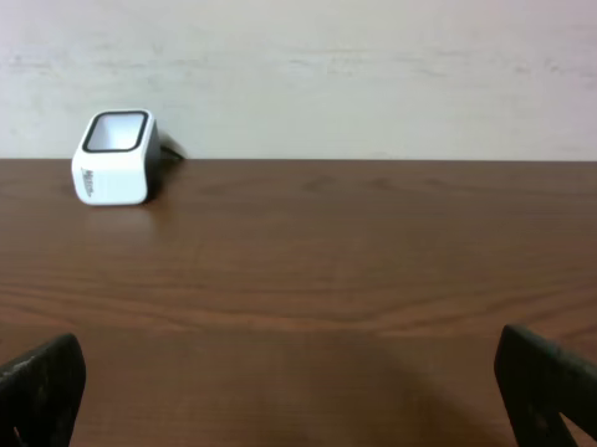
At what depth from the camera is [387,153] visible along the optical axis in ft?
1.989

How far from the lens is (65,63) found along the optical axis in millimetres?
550

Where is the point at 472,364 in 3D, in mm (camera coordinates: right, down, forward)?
(123, 100, 290)

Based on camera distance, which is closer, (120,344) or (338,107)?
(120,344)

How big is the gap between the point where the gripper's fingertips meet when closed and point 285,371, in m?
0.203

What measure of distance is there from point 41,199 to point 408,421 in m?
0.500

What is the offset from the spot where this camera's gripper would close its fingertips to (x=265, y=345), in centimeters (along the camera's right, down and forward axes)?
(-2.1, 5.8, 21.0)

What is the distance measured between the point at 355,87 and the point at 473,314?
35.2cm

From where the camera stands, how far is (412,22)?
515mm

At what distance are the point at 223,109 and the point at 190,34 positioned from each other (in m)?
0.107

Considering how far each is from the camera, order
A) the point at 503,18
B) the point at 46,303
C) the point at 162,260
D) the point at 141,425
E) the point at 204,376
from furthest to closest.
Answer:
1. the point at 503,18
2. the point at 162,260
3. the point at 46,303
4. the point at 204,376
5. the point at 141,425

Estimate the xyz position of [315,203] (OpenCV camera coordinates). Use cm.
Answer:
(2.0, -2.5, 49.3)

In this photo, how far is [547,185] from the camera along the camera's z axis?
525mm

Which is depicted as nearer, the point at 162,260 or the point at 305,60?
the point at 162,260

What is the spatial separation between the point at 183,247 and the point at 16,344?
16.5cm

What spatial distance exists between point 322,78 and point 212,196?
0.729 feet

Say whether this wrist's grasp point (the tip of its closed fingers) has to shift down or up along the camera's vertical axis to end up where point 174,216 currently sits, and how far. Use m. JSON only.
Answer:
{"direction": "up", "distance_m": 0.043}

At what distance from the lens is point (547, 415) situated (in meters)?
0.081

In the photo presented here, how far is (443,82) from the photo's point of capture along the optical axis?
0.551 m

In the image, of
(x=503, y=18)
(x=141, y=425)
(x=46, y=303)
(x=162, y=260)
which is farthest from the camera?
(x=503, y=18)

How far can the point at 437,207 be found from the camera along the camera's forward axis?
478 millimetres

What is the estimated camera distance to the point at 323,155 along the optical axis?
612 mm

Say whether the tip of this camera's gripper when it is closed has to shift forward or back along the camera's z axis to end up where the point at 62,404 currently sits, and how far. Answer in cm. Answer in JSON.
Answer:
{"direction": "back", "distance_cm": 1.7}

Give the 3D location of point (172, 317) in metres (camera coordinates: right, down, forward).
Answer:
(-0.105, 0.078, 0.331)

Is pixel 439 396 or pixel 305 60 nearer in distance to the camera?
pixel 439 396

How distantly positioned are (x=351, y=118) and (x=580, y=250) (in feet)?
1.053

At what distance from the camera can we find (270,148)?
0.608 m
